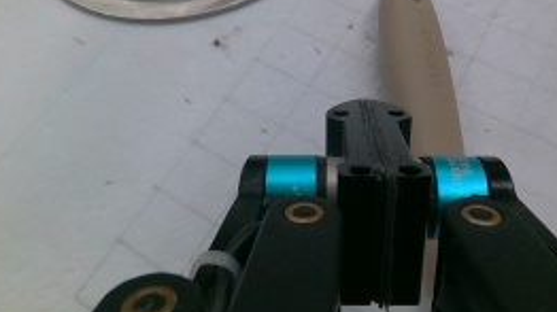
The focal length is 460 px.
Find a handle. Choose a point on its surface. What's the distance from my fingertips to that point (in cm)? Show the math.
Where the fingertips would meet: at (358, 149), depth ~ 11.4 cm
Handle: at (413, 54), depth ~ 15.4 cm
Ahead = object depth - fingertip depth = 15.4 - 11.4 = 4.0 cm
Right of the fingertips ~ 2.2 cm
Down from the fingertips ~ -2.9 cm
Distance = sqrt(ahead**2 + right**2 + down**2) = sqrt(4.0**2 + 2.2**2 + (-2.9)**2) = 5.4 cm
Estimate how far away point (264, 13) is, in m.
0.19
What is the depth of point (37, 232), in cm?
14.8
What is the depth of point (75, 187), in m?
0.15
